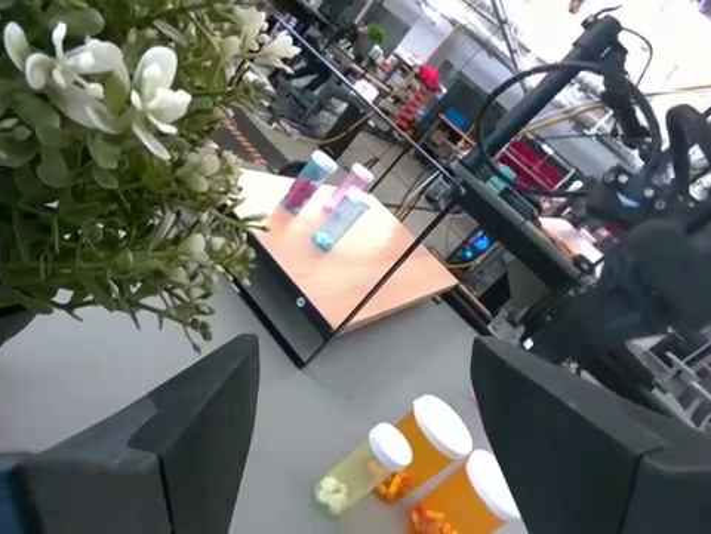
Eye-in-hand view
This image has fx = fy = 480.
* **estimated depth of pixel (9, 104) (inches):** 3.6
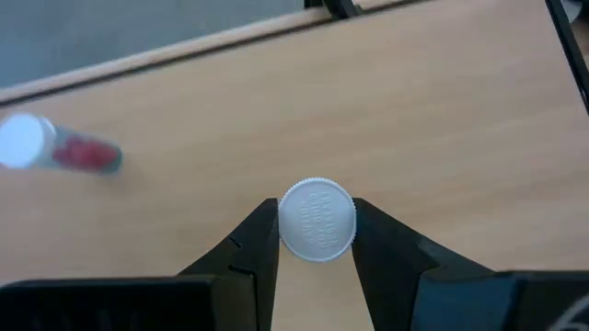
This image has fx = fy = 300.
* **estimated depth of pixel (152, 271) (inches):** 7.7
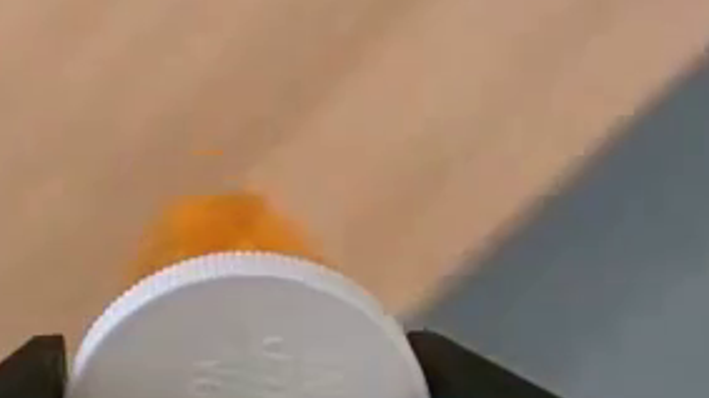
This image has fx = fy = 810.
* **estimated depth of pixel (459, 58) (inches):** 8.2
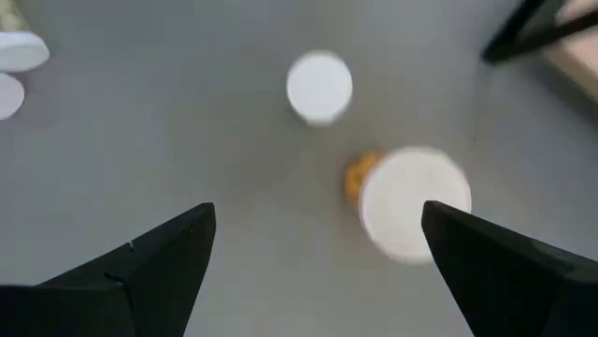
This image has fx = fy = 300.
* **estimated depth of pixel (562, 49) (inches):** 6.0
